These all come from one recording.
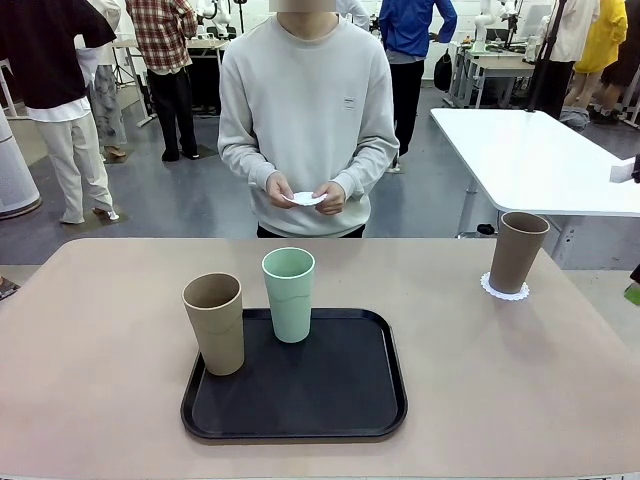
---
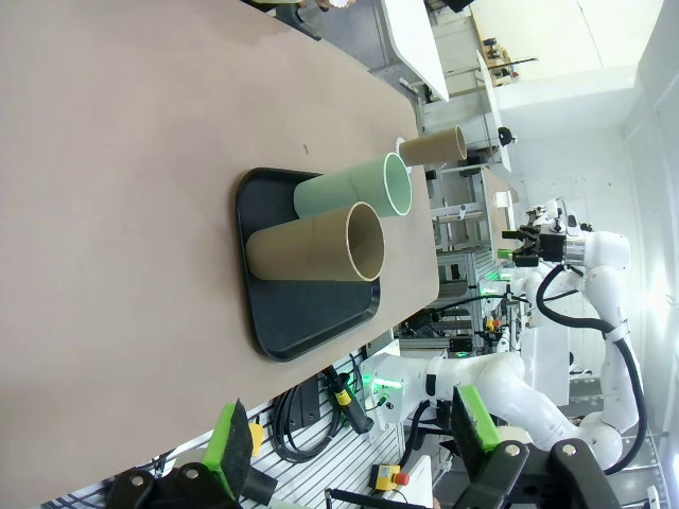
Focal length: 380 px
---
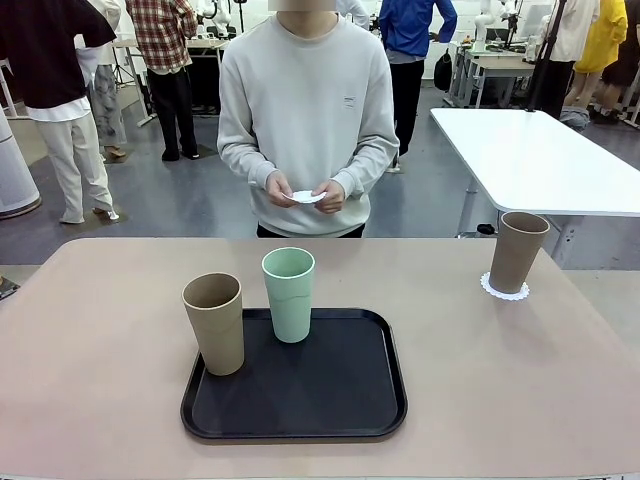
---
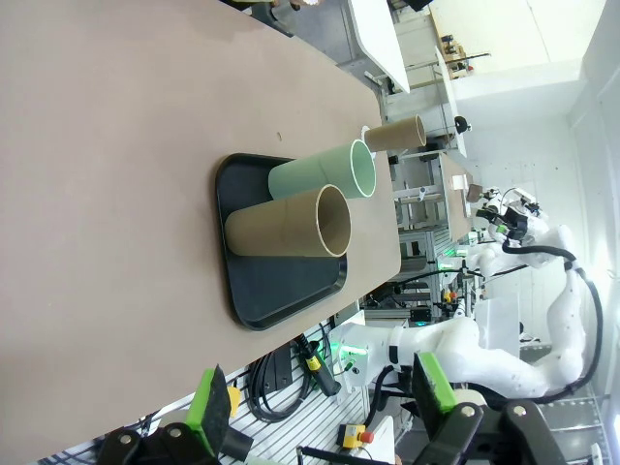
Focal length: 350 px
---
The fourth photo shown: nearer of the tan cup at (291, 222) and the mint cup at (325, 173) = The tan cup.
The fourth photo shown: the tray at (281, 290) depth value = 573 millimeters.
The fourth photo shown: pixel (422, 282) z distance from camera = 2624 millimeters.
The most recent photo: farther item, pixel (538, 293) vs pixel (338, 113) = Pixel (538, 293).
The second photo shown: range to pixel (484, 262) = 2563 millimeters.
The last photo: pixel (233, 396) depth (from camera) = 616 millimeters.
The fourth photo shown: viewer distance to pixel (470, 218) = 2960 millimeters.
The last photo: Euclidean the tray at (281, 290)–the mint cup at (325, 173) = 206 millimeters.
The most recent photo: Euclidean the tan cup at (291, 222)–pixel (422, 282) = 2431 millimeters.
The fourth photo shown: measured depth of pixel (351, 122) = 885 millimeters.
